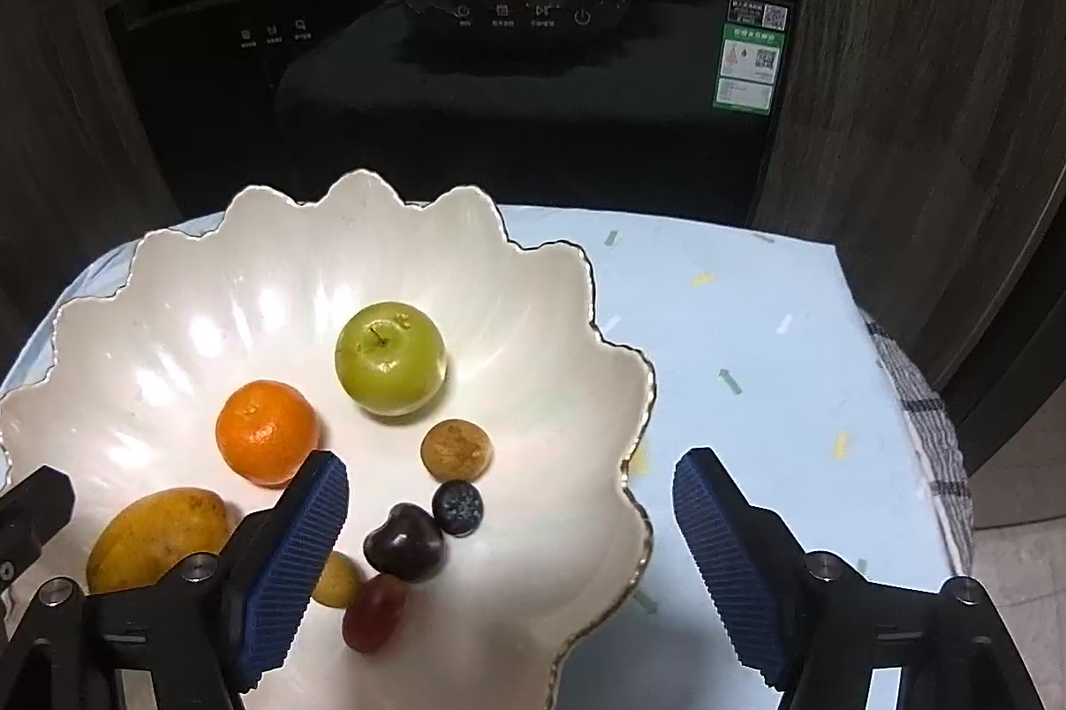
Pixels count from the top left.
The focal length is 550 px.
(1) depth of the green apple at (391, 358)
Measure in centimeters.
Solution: ~21.3 centimeters.
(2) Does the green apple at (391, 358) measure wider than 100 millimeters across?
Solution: Nope.
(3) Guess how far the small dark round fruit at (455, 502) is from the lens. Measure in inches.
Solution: ~7.7 inches.
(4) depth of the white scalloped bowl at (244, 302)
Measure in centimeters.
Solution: ~26.4 centimeters.
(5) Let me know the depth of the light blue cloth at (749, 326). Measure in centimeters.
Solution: ~26.9 centimeters.
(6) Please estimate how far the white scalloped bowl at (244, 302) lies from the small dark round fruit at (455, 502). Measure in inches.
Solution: ~6.2 inches.
